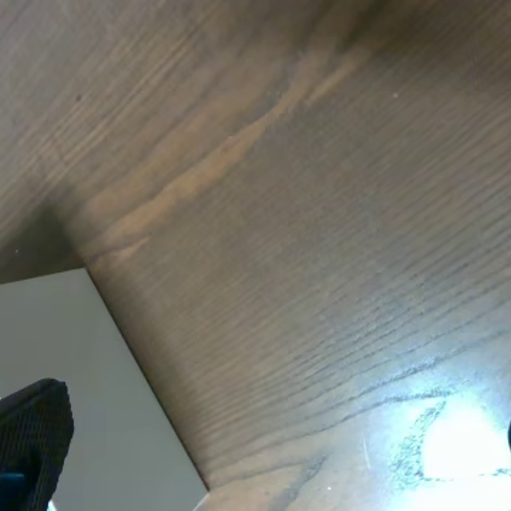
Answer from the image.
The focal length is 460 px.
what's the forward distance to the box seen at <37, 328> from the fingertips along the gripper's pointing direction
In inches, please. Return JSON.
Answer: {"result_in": 6.4}
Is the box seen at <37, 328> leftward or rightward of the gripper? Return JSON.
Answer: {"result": "left"}
